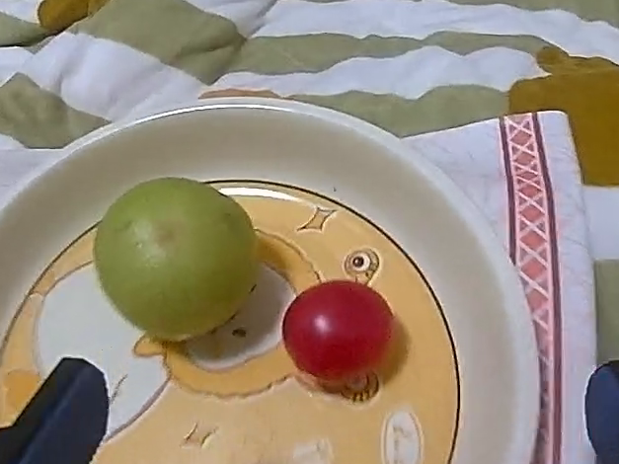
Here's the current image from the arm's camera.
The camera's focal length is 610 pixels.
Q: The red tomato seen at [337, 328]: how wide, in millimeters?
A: 32
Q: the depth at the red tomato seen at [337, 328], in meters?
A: 0.169
